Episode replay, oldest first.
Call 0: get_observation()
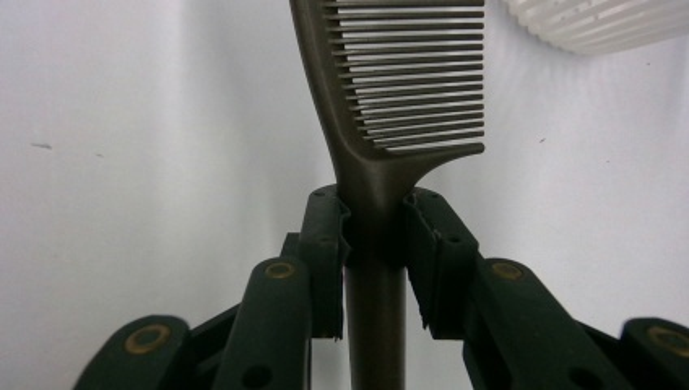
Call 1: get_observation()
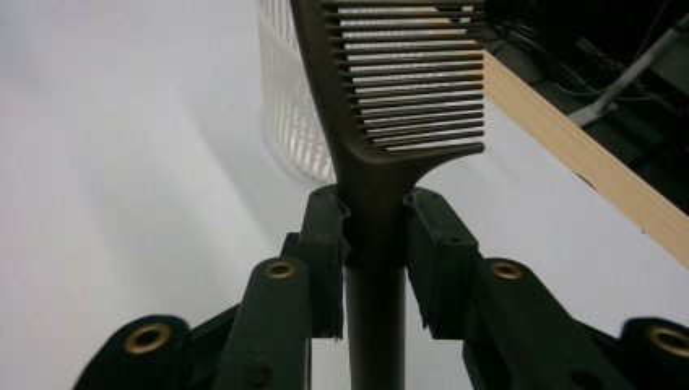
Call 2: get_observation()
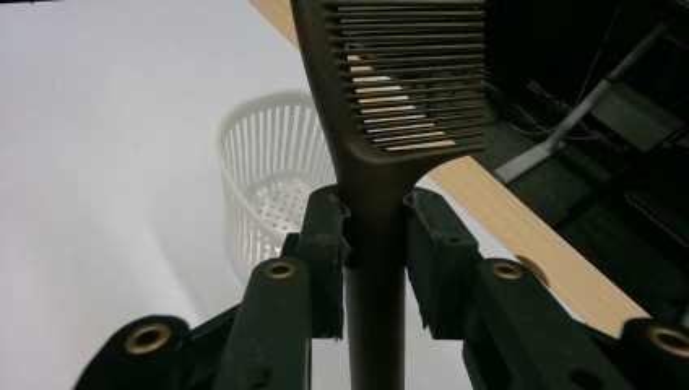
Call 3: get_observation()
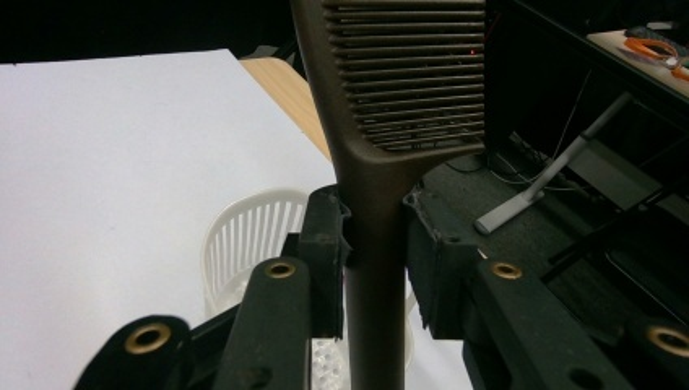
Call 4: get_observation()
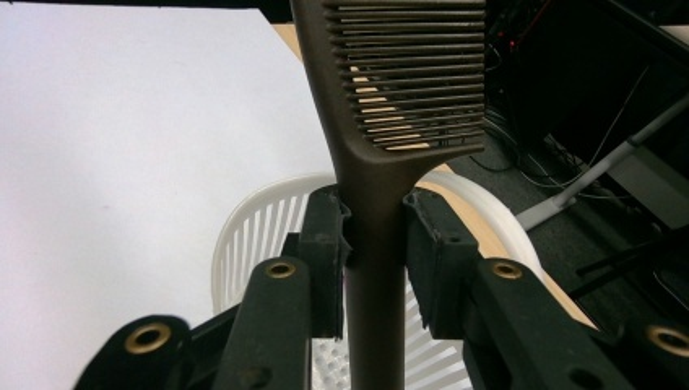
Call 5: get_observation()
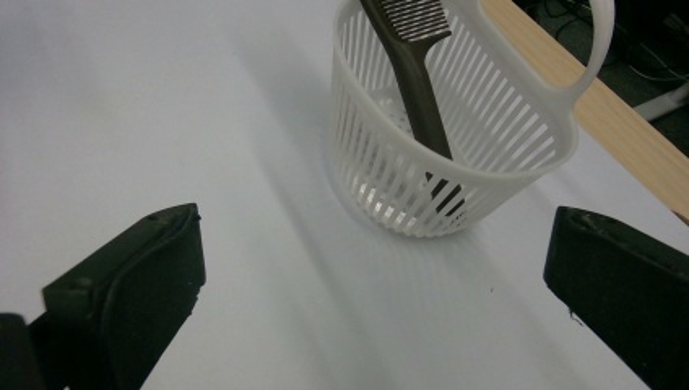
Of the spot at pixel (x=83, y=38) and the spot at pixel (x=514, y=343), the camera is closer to the spot at pixel (x=514, y=343).
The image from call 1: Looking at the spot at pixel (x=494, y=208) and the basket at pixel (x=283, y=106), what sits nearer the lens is the basket at pixel (x=283, y=106).
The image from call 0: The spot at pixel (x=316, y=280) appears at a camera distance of 7.0 centimetres.
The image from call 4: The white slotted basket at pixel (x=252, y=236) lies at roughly 17.7 centimetres from the camera.
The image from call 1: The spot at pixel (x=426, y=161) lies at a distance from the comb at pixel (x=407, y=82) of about 1.8 centimetres.
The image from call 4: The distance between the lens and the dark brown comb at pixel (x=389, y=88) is 7.8 centimetres.
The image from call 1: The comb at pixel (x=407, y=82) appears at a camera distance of 7.8 centimetres.
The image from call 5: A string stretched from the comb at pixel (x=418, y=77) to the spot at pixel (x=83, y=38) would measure 27.2 centimetres.
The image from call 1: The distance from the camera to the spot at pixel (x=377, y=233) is 8.7 centimetres.
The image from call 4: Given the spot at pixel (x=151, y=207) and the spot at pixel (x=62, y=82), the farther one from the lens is the spot at pixel (x=62, y=82).
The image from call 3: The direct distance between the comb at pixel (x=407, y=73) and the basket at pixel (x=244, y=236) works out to 20.0 centimetres.
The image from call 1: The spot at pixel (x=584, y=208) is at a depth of 27.9 centimetres.
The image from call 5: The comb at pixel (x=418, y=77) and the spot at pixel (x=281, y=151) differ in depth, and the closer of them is the comb at pixel (x=418, y=77).
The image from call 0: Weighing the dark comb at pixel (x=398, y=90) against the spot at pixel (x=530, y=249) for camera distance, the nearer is the dark comb at pixel (x=398, y=90).
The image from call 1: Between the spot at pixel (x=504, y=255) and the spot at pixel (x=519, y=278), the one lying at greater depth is the spot at pixel (x=504, y=255).
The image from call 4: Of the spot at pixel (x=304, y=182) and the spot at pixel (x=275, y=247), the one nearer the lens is the spot at pixel (x=304, y=182).
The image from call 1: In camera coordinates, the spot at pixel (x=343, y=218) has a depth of 8.5 centimetres.
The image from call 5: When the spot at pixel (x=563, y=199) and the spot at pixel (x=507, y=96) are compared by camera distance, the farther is the spot at pixel (x=563, y=199).
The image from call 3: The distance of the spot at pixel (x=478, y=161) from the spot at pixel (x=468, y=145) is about 170.6 centimetres.
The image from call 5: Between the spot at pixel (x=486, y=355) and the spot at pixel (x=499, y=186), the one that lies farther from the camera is the spot at pixel (x=486, y=355).
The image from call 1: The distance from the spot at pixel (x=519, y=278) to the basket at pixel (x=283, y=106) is 18.1 centimetres.
